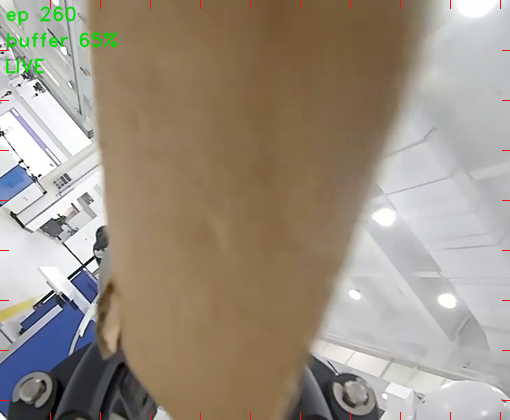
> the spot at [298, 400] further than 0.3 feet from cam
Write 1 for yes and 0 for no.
0
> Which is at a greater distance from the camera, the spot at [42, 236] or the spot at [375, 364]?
The spot at [375, 364].
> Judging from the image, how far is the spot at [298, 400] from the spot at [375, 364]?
Approximately 25.6 feet.
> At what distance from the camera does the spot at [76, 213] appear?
Approximately 19.7 feet.
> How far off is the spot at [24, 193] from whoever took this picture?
Approximately 18.0 feet.
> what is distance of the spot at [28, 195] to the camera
Approximately 18.1 feet.
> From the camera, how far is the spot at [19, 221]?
Approximately 17.9 feet.
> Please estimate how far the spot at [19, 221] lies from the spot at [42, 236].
Approximately 1.6 feet.
